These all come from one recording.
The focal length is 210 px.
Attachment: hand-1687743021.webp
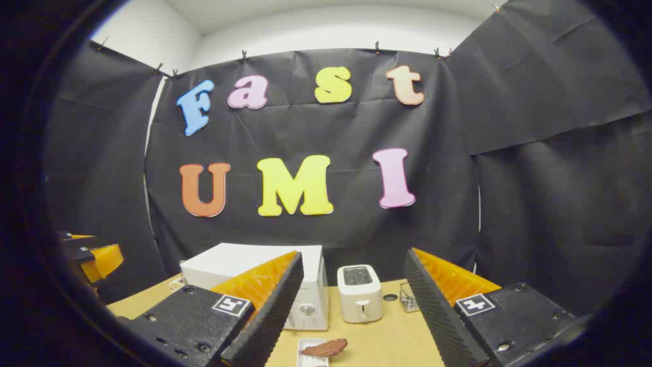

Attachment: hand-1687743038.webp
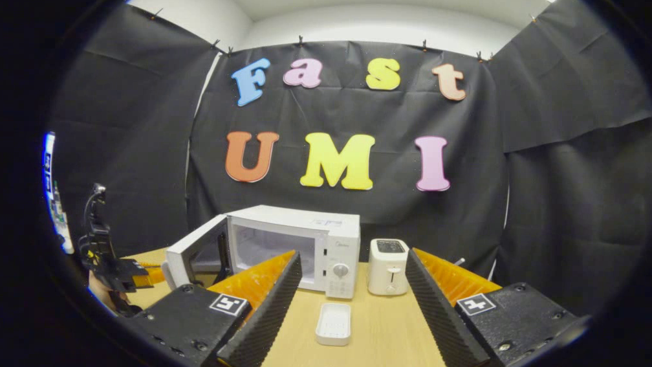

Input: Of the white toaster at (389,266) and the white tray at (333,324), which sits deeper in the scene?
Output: The white toaster.
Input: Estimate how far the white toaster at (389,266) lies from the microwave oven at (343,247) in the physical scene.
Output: About 16.3 centimetres.
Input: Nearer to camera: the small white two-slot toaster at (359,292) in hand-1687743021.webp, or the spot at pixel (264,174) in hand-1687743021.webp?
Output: The small white two-slot toaster at (359,292) in hand-1687743021.webp.
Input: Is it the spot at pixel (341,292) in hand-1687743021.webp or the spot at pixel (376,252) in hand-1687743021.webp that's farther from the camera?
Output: The spot at pixel (376,252) in hand-1687743021.webp.
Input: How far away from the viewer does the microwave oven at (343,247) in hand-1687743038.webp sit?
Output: About 51.0 centimetres.
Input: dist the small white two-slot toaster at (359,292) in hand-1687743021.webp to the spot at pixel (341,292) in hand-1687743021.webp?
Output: About 5.1 centimetres.
